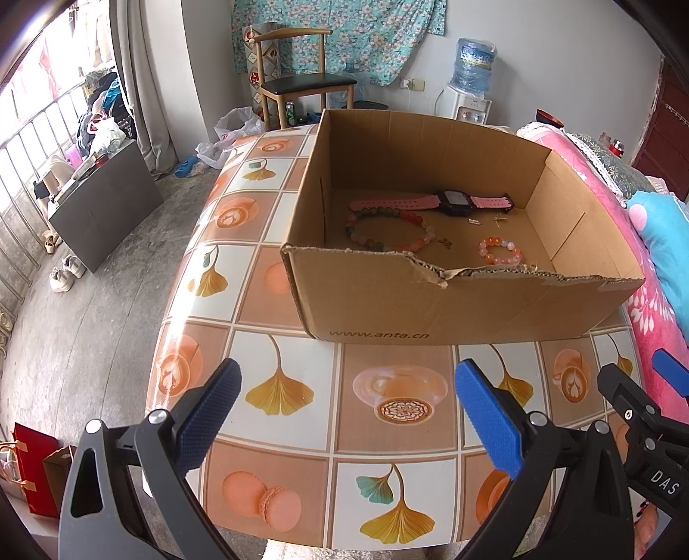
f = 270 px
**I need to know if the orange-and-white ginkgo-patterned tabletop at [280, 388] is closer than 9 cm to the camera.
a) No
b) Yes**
a) No

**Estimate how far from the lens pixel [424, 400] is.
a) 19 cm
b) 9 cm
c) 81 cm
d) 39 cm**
a) 19 cm

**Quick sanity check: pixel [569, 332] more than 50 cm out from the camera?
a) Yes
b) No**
b) No

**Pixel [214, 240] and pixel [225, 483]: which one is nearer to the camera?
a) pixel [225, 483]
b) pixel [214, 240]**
a) pixel [225, 483]

